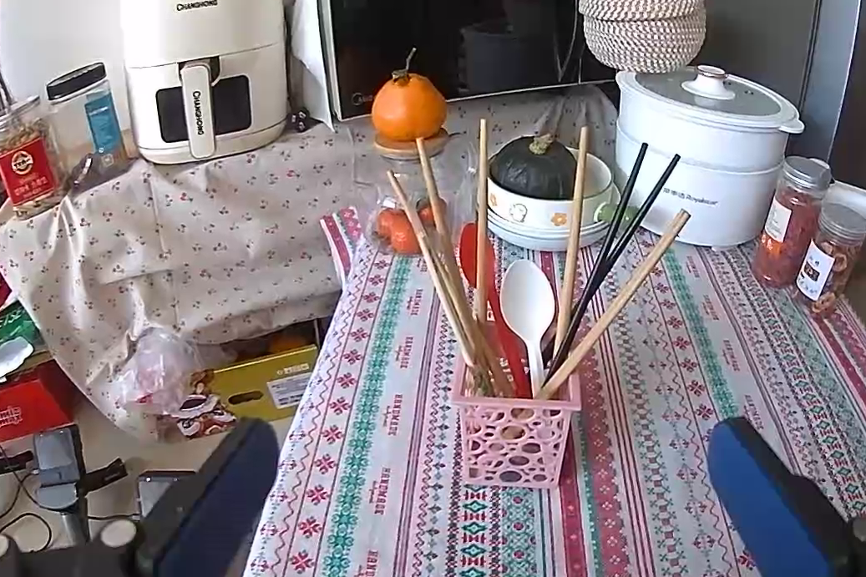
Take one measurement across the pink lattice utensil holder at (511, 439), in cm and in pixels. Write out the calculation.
Actual size ≈ 6.9 cm
Edges: (459, 422), (568, 434)
Size in the image = √((568 − 459)² + (434 − 422)²) = 110 px
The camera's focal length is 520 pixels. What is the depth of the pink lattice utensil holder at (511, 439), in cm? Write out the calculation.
Depth = focal length × actual size / size in the image = 520 × 6.9 / 110 = 32.6 cm
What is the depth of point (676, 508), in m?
0.330
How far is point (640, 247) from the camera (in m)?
0.603
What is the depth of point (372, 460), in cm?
36.6
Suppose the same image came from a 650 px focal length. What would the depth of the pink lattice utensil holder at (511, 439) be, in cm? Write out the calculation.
Depth = focal length × actual size / size in the image = 650 × 6.9 / 110 = 40.8 cm
